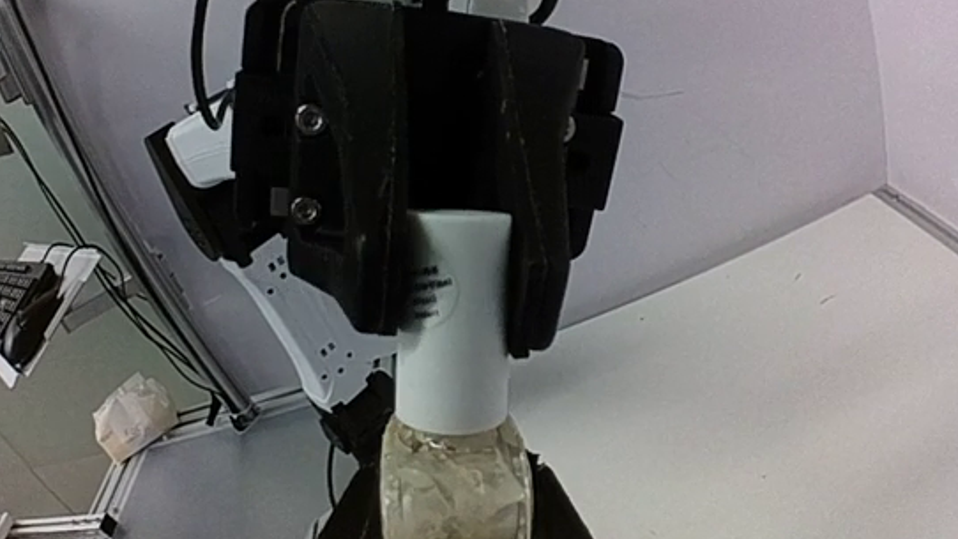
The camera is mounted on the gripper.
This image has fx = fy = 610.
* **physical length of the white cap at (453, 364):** 3 cm
